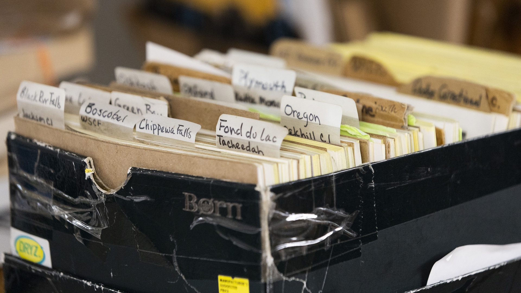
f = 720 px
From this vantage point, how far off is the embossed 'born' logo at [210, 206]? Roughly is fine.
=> About 46 cm.
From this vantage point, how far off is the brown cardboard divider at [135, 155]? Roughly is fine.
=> About 49 cm.
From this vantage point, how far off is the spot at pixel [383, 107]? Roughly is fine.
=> About 54 cm.
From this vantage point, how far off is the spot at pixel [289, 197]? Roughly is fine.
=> About 46 cm.
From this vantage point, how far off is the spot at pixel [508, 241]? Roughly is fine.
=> About 58 cm.
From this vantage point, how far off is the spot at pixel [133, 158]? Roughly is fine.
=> About 49 cm.
